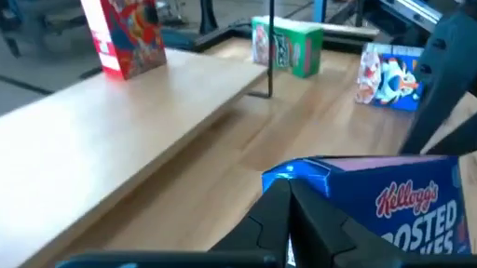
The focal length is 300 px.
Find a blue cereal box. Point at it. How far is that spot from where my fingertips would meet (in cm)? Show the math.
Where the fingertips would meet: pixel (293, 193), depth: about 11.0 cm
Blue cereal box: pixel (388, 86), depth: about 38.8 cm
Forward = object depth - fingertip depth = 38.8 - 11.0 = 27.8 cm
Right of the fingertips: about 14.9 cm
Down from the fingertips: about -8.9 cm
Total distance = sqrt(forward^2 + right^2 + down^2) = sqrt(27.8^2 + 14.9^2 + (-8.9)^2) = 32.8 cm
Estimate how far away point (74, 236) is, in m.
0.198
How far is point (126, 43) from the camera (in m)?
0.365
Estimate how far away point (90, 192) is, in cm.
21.9
